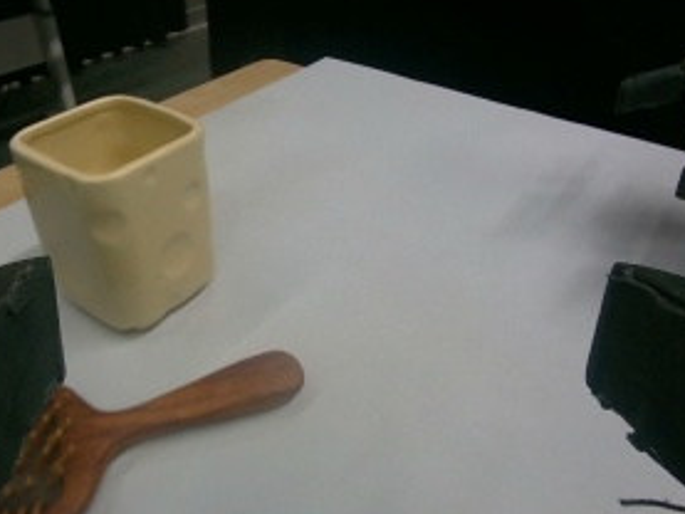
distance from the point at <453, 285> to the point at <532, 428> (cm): 11.1
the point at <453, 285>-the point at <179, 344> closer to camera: point at <179, 344>
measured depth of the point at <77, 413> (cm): 24.7
